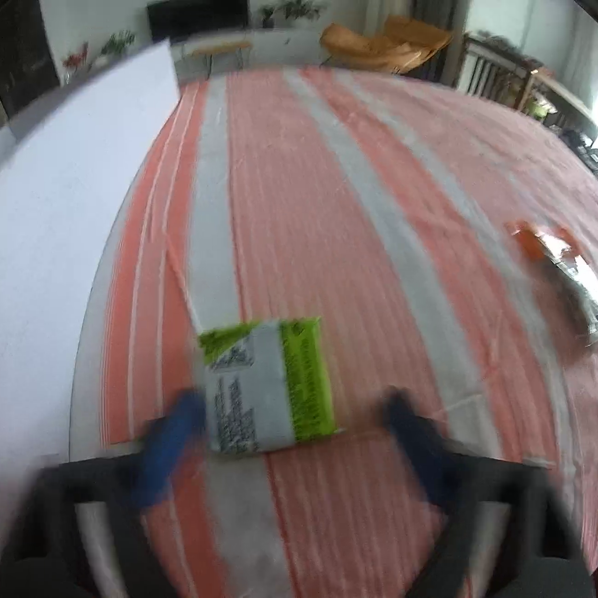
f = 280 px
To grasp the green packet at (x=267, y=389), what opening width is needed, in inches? about 2.0 in
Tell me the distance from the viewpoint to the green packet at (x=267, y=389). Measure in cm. about 10.8 cm
